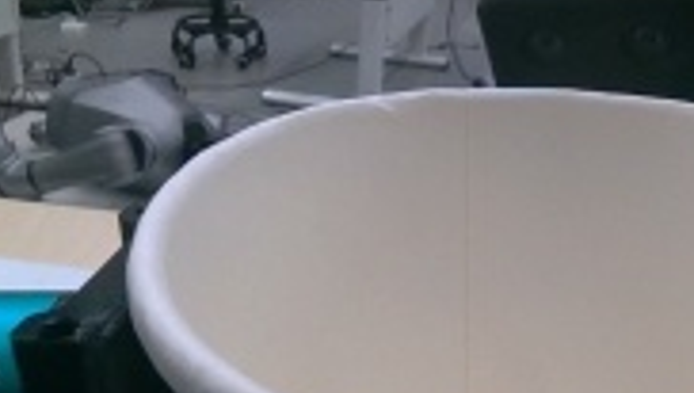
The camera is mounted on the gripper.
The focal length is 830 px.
<question>How far from the camera would you say the surface at (x=85, y=97) is? (in metres)</question>
<answer>About 2.00 metres.</answer>
<question>Does the surface at (x=341, y=20) sit beyond the 3 metres mark from the camera? (yes/no)</question>
<answer>Yes.</answer>
<question>How far from the camera would you say the surface at (x=135, y=62) is? (in metres)</question>
<answer>About 3.04 metres.</answer>
<question>Checking: how far is the surface at (x=55, y=330) from my camera right now? (in metres)</question>
<answer>About 0.07 metres.</answer>
<question>The surface at (x=184, y=28) — depth? (in metres)</question>
<answer>About 3.27 metres.</answer>
<question>Report the depth value at the surface at (x=200, y=74). (in metres)</question>
<answer>About 3.11 metres.</answer>
<question>Report the depth value at the surface at (x=32, y=28). (in metres)</question>
<answer>About 3.28 metres.</answer>
<question>So how far is the surface at (x=55, y=330) from the surface at (x=200, y=74)? (in metres)</question>
<answer>About 3.12 metres.</answer>
